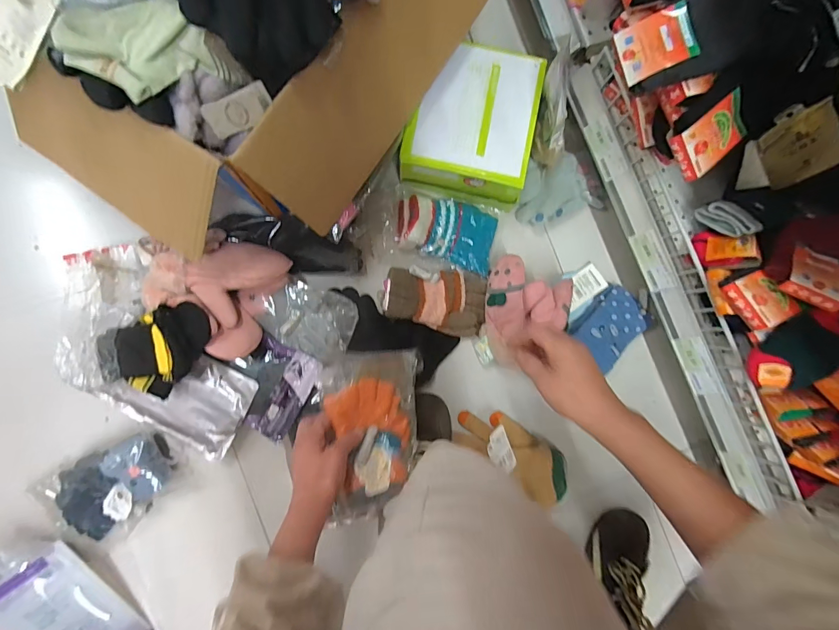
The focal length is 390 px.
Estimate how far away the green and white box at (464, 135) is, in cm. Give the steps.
Endpoints: (487, 46), (455, 195)
Physical size ~ 23.4 cm
Size in the image = sqrt((487 - 455)**2 + (195 - 46)**2) = 152 px
Depth = focal length * physical size / size in the image = 390 * 23.4 / 152 = 60.0 cm
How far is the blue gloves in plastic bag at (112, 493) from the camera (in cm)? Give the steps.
Endpoints: (54, 515), (170, 447)
Physical size ~ 19.1 cm
Size in the image = sqrt((170 - 54)**2 + (515 - 447)**2) = 134 px
Depth = focal length * physical size / size in the image = 390 * 19.1 / 134 = 55.6 cm
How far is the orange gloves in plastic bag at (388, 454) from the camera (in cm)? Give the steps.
Endpoints: (358, 352), (365, 516)
Physical size ~ 21.3 cm
Size in the image = sqrt((365 - 358)**2 + (516 - 352)**2) = 164 px
Depth = focal length * physical size / size in the image = 390 * 21.3 / 164 = 50.7 cm
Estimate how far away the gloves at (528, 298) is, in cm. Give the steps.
Endpoints: (486, 298), (572, 298)
Physical size ~ 13.3 cm
Size in the image = 572 - 486 = 86 px
Depth = focal length * physical size / size in the image = 390 * 13.3 / 86 = 60.3 cm
